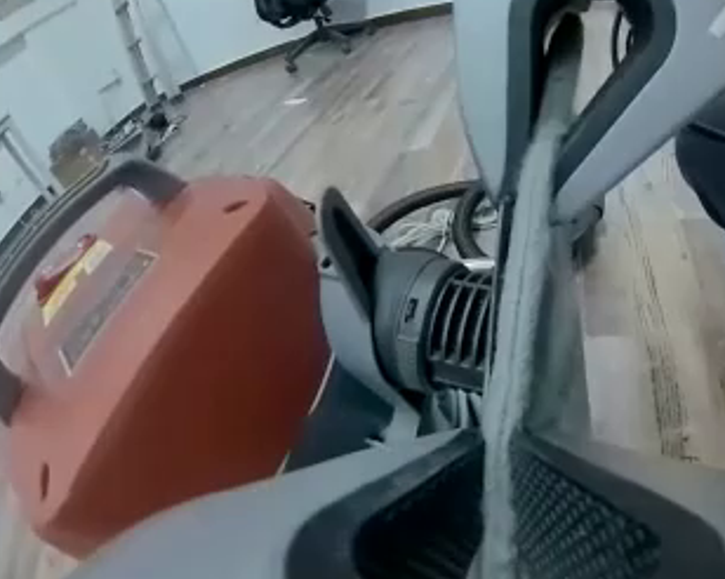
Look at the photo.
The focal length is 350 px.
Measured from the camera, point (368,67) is 174 centimetres away.
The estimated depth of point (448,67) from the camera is 137 centimetres.
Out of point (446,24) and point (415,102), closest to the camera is point (415,102).
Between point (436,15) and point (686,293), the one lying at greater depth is point (436,15).
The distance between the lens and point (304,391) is 15 centimetres.
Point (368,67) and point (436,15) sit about 97 centimetres from each other.
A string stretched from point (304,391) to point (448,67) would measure 164 centimetres.
